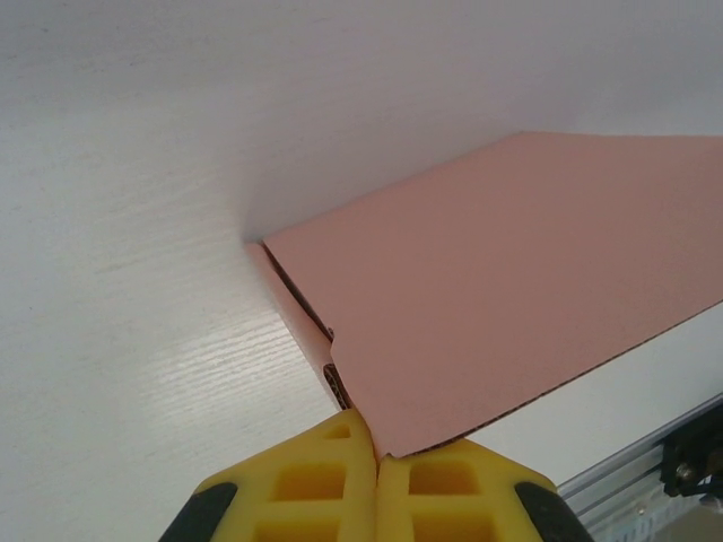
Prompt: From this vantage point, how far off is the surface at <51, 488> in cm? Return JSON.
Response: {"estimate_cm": 19.1}

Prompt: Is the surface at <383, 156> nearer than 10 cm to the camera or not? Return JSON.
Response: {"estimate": false}

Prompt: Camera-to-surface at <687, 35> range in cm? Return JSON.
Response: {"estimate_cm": 24.8}

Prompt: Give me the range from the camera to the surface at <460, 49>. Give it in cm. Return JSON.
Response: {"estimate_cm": 20.1}

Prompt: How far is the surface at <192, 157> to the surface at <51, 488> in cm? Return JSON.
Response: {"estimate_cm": 15.7}

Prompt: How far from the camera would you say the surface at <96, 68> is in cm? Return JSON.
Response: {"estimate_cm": 15.2}

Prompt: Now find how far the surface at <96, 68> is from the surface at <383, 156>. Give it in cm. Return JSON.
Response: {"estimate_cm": 11.6}

